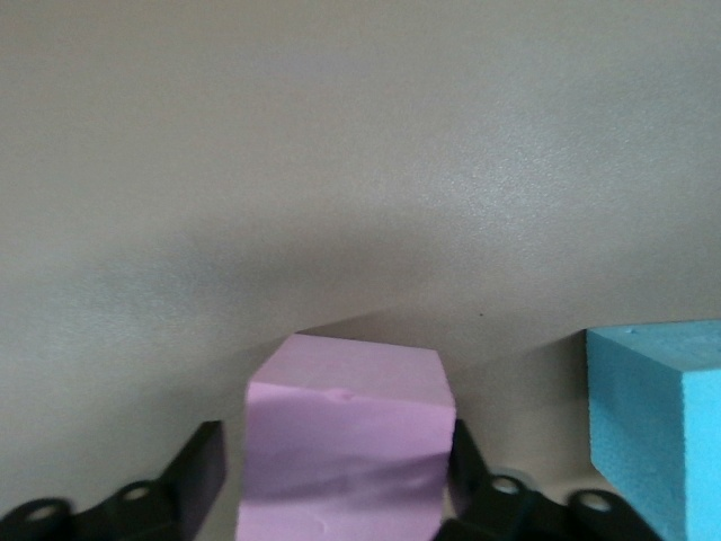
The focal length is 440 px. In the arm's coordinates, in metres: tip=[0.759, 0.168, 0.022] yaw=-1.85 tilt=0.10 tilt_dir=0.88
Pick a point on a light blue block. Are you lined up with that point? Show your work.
Light blue block: at (655, 374)
Spot straight below the gripper: (334, 431)
Error right in the picture ~ 0.103 m
Error up in the picture ~ 0.029 m
Picture right, in the arm's axes = (cos(yaw), sin(yaw)) = (cos(-1.85), sin(-1.85)) = (-0.276, -0.961)
Picture up, in the arm's axes = (-sin(yaw), cos(yaw)) = (0.961, -0.276)
Move = error right * picture right + error up * picture up = 0.103 * (-0.276, -0.961) + 0.029 * (0.961, -0.276) = (-0.001, -0.107) m
Target = tip + move = (0.759, 0.168) + (-0.001, -0.107) = (0.758, 0.061) m
Length of the move = sqrt((-0.001)**2 + (-0.107)**2) = 0.107 m
Lined up (within 0.02 m)? 0.107 >= 0.02, so no
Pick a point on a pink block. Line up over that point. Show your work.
Pink block: at (349, 427)
Spot straight below the gripper: (334, 431)
Error right in the picture ~ 0.010 m
Error up in the picture ~ 0.016 m
Picture right, in the arm's axes = (cos(yaw), sin(yaw)) = (cos(-1.85), sin(-1.85)) = (-0.276, -0.961)
Picture up, in the arm's axes = (-sin(yaw), cos(yaw)) = (0.961, -0.276)
Move = error right * picture right + error up * picture up = 0.010 * (-0.276, -0.961) + 0.016 * (0.961, -0.276) = (0.013, -0.014) m
Target = tip + move = (0.759, 0.168) + (0.013, -0.014) = (0.772, 0.154) m
Length of the move = sqrt(0.013**2 + (-0.014)**2) = 0.019 m
Lined up before moving (within 0.02 m)? 0.019 < 0.02, so yes
